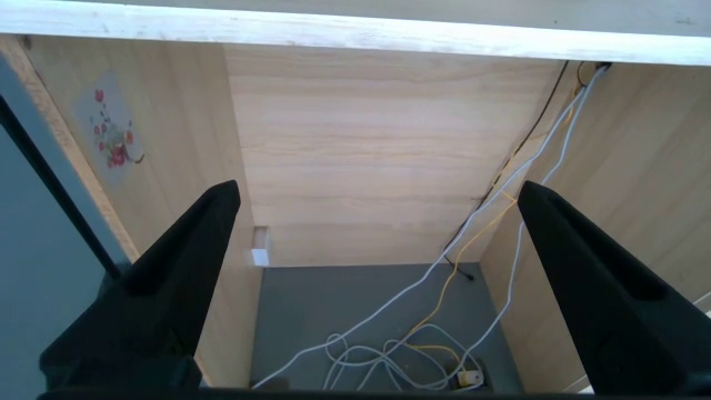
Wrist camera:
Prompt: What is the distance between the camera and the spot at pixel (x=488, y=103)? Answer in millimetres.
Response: 771 mm

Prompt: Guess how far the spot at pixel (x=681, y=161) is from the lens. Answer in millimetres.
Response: 568 mm

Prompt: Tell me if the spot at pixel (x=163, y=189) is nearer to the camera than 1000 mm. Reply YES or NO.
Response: YES

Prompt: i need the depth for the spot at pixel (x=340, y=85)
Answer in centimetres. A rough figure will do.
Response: 70 cm

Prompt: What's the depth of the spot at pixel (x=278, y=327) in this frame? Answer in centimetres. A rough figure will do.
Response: 101 cm

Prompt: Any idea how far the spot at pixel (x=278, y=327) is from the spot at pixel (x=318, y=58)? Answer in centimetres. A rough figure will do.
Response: 71 cm

